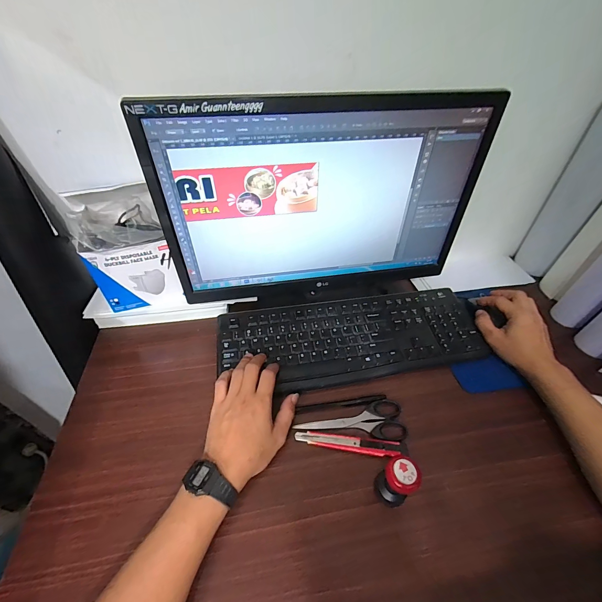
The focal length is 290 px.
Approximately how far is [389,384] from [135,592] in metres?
0.363

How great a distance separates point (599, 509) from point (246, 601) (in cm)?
41.1

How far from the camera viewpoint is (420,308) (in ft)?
1.762

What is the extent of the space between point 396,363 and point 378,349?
3.4cm

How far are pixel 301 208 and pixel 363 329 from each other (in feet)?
0.745

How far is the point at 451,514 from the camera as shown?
34.8 cm

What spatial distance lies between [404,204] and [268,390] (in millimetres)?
327

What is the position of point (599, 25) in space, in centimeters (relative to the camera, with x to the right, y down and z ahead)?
(45.6, -42.1, 44.9)

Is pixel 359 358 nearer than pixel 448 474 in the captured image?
No

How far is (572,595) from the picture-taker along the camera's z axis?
0.300 meters

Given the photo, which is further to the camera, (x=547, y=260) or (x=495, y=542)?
(x=547, y=260)

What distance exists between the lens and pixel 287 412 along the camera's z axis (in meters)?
0.397

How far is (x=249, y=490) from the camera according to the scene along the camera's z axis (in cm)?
35.3

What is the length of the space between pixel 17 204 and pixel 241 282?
0.317 m

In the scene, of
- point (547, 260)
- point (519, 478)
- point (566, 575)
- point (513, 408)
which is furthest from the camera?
point (547, 260)

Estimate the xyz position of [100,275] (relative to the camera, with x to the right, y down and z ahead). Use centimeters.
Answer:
(-29.6, -3.8, 43.4)

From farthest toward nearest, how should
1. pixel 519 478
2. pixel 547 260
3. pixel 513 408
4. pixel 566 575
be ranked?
pixel 547 260
pixel 513 408
pixel 519 478
pixel 566 575

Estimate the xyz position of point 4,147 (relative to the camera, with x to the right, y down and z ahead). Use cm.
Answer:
(-38.7, -20.1, 38.4)

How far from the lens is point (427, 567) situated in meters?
0.317

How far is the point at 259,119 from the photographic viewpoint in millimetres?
322

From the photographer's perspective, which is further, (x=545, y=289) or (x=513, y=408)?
(x=545, y=289)

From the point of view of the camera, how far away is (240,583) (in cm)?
29.8

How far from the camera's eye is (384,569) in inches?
12.32
